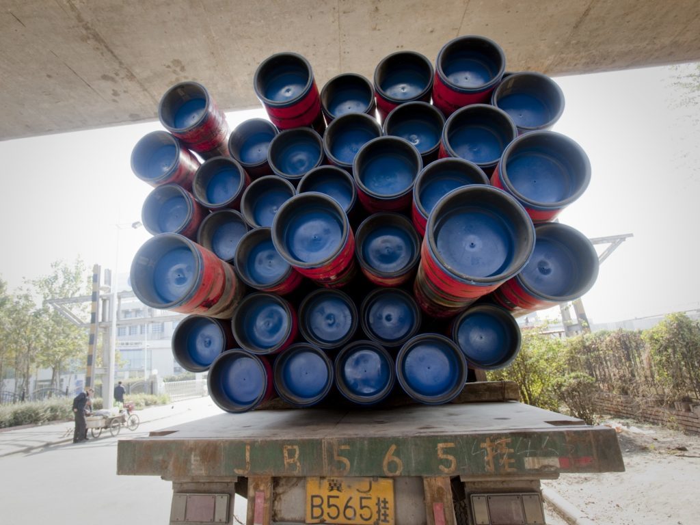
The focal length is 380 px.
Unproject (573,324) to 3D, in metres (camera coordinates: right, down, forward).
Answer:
(6.03, 1.67, 10.21)

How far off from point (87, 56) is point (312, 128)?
2.74 metres

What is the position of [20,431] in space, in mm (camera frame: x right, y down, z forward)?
(-11469, 5895, 13180)

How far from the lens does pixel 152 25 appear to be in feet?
11.7

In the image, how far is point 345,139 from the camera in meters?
2.71

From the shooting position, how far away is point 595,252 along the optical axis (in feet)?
6.25

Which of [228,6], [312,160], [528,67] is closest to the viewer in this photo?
[312,160]

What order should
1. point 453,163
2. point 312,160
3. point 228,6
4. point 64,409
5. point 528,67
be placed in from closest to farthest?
point 453,163
point 312,160
point 228,6
point 528,67
point 64,409

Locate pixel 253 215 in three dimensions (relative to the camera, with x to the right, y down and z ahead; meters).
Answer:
(-0.69, -0.34, 2.71)

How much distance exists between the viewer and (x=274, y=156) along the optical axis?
2.79 metres

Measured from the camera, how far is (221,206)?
8.81 ft

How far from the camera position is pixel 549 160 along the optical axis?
210 cm

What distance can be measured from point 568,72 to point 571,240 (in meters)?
3.38

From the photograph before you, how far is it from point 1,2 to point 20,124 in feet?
6.01

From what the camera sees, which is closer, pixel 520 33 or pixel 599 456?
pixel 599 456

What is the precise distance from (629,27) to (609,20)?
0.25 meters

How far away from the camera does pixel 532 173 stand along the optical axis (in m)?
2.09

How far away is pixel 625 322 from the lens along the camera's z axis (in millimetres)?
29891

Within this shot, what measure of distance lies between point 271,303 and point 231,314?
0.25 meters

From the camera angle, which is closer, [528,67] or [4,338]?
[528,67]

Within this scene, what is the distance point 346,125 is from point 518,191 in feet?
4.20

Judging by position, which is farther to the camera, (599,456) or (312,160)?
(312,160)

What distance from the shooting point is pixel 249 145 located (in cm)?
299
